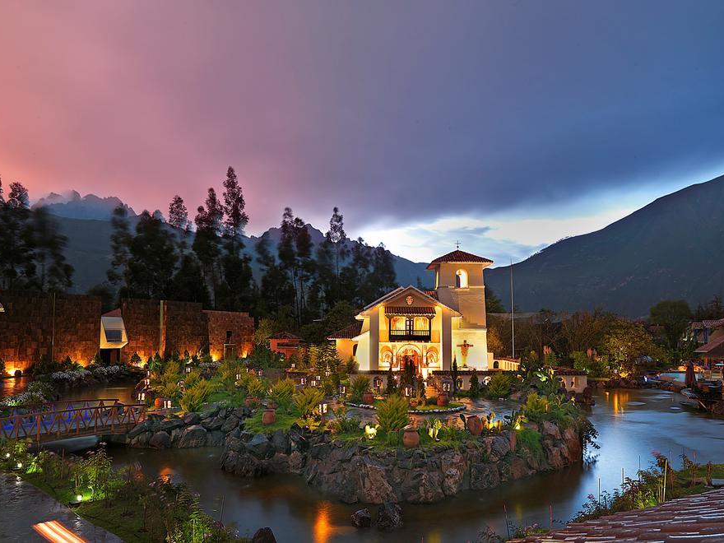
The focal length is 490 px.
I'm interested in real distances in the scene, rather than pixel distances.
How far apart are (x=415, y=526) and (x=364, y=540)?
5.61ft

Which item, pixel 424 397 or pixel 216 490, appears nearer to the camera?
pixel 216 490

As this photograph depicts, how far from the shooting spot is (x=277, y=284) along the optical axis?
6900cm

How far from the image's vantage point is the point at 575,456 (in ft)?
65.4

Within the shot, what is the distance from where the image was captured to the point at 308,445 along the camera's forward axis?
19.4 metres

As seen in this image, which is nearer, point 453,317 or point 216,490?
point 216,490

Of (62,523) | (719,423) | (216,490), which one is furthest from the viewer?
(719,423)

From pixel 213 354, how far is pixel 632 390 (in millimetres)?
41118

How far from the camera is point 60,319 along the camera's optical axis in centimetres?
4039

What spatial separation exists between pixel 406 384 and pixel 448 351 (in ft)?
32.5

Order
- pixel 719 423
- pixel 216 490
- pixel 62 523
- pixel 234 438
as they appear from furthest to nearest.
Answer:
1. pixel 719 423
2. pixel 234 438
3. pixel 216 490
4. pixel 62 523

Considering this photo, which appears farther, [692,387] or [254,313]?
[254,313]

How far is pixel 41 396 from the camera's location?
26.1 meters

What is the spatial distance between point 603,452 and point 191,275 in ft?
171

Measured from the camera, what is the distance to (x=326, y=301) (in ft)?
244

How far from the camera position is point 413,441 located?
16698 millimetres

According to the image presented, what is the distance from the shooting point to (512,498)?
1591 centimetres

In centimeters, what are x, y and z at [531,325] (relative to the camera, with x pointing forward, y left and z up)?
(5453, -1940, -617)

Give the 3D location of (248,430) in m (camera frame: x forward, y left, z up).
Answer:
(21.33, 4.89, -6.92)

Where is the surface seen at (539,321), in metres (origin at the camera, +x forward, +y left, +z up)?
(57.84, -21.49, -6.05)

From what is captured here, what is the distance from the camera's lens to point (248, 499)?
53.3 ft

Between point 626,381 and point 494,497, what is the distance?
1307 inches

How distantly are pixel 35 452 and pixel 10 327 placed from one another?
23338 mm
